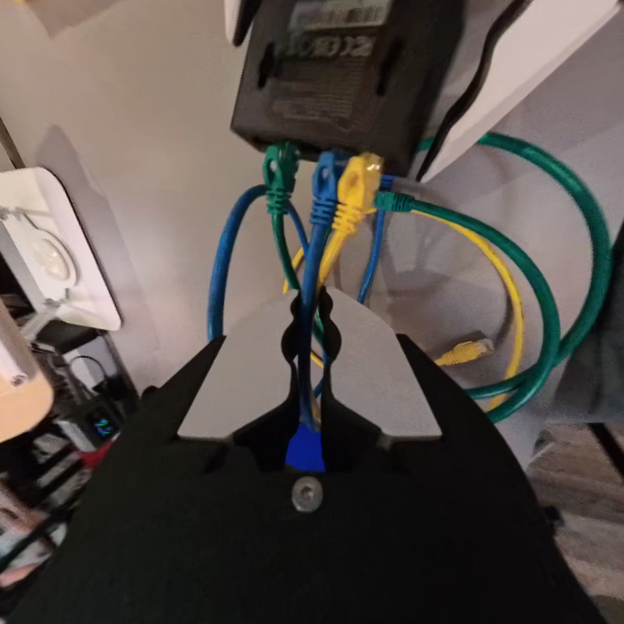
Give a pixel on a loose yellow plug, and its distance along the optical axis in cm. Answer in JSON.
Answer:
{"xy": [466, 351], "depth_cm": 22.0}

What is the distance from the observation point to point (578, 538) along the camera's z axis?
1.12 metres

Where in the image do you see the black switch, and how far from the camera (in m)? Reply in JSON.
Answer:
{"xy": [337, 84], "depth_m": 0.094}

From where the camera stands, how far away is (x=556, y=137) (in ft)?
0.52

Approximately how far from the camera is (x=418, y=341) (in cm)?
24.7

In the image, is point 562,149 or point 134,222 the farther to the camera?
point 134,222

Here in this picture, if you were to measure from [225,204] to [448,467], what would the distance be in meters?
0.27

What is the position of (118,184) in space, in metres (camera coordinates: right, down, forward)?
(-0.212, -0.140, 0.287)

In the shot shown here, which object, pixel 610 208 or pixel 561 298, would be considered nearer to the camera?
pixel 610 208

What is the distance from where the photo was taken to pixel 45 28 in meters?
0.24

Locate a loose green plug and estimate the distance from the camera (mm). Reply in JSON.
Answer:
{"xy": [391, 202], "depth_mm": 128}

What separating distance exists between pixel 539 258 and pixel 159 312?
413 mm

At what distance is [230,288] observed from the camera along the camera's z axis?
0.30 m

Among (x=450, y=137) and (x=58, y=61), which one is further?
(x=58, y=61)

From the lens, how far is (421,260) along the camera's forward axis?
21.5 cm

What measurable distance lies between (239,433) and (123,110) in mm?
328

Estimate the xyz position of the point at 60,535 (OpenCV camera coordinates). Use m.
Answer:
(-2.241, 1.991, 2.337)

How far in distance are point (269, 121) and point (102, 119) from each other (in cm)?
26.7

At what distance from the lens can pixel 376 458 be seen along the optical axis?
0.189 feet

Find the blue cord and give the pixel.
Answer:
(312, 256)

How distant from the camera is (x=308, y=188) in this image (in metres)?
0.22

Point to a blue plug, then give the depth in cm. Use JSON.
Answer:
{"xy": [324, 189], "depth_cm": 10.5}
